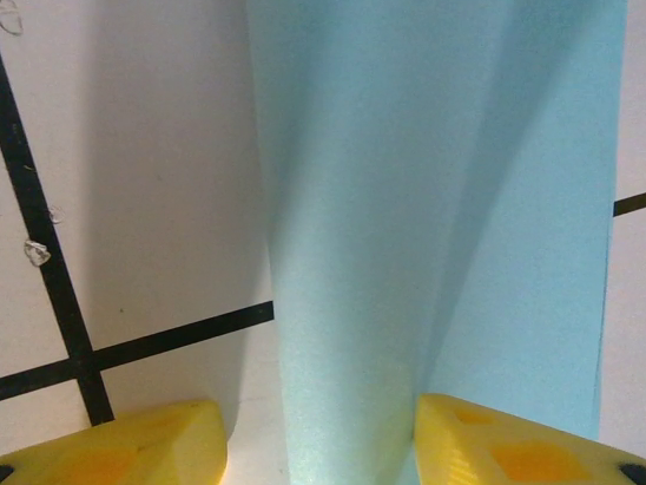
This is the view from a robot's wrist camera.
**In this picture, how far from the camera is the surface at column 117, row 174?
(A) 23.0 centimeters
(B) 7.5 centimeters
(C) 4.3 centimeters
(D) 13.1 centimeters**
B

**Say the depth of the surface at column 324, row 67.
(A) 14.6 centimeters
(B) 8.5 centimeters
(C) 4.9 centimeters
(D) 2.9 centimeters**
B

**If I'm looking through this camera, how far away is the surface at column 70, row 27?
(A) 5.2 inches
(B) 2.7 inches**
B

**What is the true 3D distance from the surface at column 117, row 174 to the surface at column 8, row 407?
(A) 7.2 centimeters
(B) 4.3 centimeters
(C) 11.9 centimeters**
B

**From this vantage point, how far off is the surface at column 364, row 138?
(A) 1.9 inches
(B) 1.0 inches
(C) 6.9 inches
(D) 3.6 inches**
D

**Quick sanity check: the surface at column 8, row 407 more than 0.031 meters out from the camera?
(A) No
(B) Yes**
B

